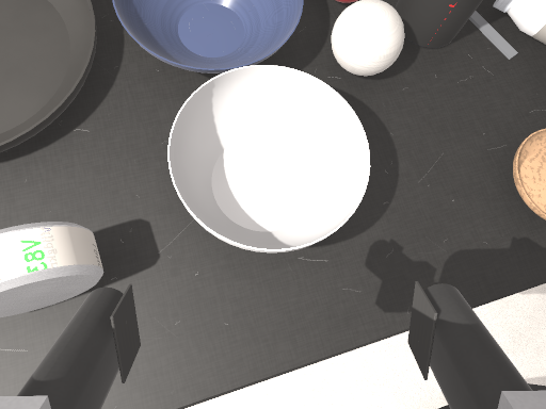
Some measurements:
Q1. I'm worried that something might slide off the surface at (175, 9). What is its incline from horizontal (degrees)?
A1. Approx. 35 deg

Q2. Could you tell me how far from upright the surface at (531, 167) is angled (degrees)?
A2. Approx. 90 deg

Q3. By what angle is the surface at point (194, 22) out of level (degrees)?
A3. Approx. 0 deg

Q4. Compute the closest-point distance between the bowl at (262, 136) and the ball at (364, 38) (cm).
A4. Approx. 6 cm

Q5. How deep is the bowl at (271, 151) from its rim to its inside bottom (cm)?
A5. Approx. 6 cm

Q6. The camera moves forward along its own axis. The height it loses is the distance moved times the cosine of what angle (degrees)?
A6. Approx. 19 deg

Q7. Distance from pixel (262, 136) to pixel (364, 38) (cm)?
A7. Approx. 11 cm

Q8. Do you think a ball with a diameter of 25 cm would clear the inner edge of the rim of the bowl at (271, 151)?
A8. Nope

